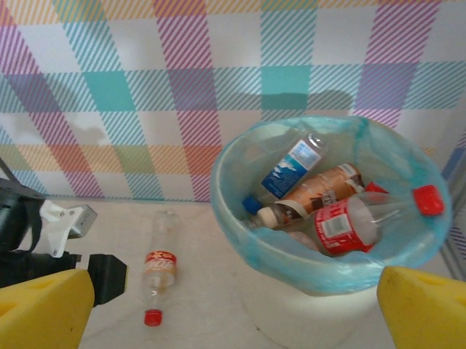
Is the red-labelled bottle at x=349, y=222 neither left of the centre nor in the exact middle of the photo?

Yes.

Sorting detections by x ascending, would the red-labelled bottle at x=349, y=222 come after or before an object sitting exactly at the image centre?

After.

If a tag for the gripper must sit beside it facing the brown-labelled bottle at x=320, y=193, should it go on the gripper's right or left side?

Right.

